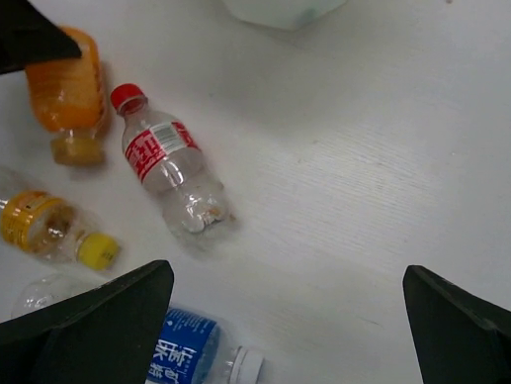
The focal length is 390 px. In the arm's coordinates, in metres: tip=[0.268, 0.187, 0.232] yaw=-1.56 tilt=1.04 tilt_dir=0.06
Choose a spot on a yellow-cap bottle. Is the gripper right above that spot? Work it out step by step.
Yellow-cap bottle: at (46, 226)
Spot straight below the gripper: (318, 283)
Error right in the image ≈ -0.241 m
Error up in the image ≈ 0.049 m
Image right, in the arm's axes = (cos(yaw), sin(yaw)) = (cos(-1.56), sin(-1.56)) = (0.011, -1.000)
Image up, in the arm's axes = (-sin(yaw), cos(yaw)) = (1.000, 0.011)
Move = error right · image right + error up · image up = -0.241 · (0.011, -1.000) + 0.049 · (1.000, 0.011) = (0.046, 0.242) m
New position = tip + move = (0.268, 0.187) + (0.046, 0.242) = (0.314, 0.429) m
Distance to move = √(0.046² + 0.242²) = 0.246 m
Lined up (within 0.02 m)? 0.246 ≥ 0.02, so no
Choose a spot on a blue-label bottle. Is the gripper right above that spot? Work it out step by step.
Blue-label bottle: at (185, 348)
Spot straight below the gripper: (318, 283)
Error right in the image ≈ -0.102 m
Error up in the image ≈ -0.053 m
Image right, in the arm's axes = (cos(yaw), sin(yaw)) = (cos(-1.56), sin(-1.56)) = (0.011, -1.000)
Image up, in the arm's axes = (-sin(yaw), cos(yaw)) = (1.000, 0.011)
Move = error right · image right + error up · image up = -0.102 · (0.011, -1.000) + (-0.053) · (1.000, 0.011) = (-0.054, 0.101) m
New position = tip + move = (0.268, 0.187) + (-0.054, 0.101) = (0.214, 0.288) m
Distance to move = √((-0.054)² + 0.101²) = 0.115 m
Lined up (within 0.02 m)? 0.115 ≥ 0.02, so no
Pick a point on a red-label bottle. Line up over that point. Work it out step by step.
Red-label bottle: at (170, 166)
Spot straight below the gripper: (318, 283)
Error right in the image ≈ -0.123 m
Error up in the image ≈ 0.097 m
Image right, in the arm's axes = (cos(yaw), sin(yaw)) = (cos(-1.56), sin(-1.56)) = (0.011, -1.000)
Image up, in the arm's axes = (-sin(yaw), cos(yaw)) = (1.000, 0.011)
Move = error right · image right + error up · image up = -0.123 · (0.011, -1.000) + 0.097 · (1.000, 0.011) = (0.096, 0.124) m
New position = tip + move = (0.268, 0.187) + (0.096, 0.124) = (0.364, 0.311) m
Distance to move = √(0.096² + 0.124²) = 0.157 m
Lined up to begin with (within 0.02 m)? 0.157 ≥ 0.02, so no
